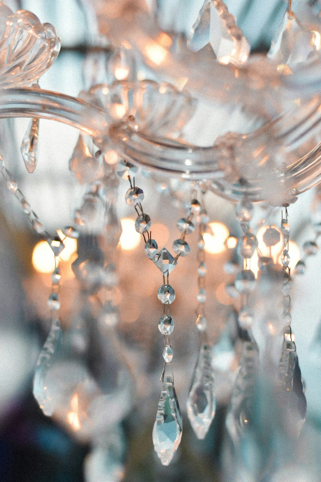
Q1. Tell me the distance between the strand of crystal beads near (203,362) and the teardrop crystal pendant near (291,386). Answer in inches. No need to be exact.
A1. 3 inches

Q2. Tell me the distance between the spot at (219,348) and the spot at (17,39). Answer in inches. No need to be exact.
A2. 15 inches

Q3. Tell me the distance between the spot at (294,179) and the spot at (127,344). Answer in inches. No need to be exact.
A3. 11 inches

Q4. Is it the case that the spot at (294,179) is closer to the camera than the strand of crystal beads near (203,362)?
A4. yes

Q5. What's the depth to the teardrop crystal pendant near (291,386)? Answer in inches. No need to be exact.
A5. 20 inches

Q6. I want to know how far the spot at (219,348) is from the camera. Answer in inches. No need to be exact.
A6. 27 inches

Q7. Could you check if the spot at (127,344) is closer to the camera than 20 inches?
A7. no

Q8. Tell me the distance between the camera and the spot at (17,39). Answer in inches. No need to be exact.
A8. 17 inches

